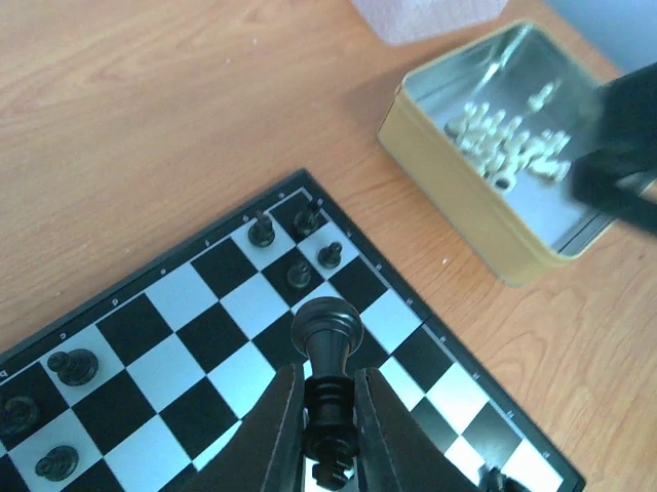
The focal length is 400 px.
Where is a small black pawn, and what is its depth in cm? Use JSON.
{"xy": [76, 368], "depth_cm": 20.9}
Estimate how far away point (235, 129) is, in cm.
32.1
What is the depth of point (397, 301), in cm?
27.4
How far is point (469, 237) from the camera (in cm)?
32.0
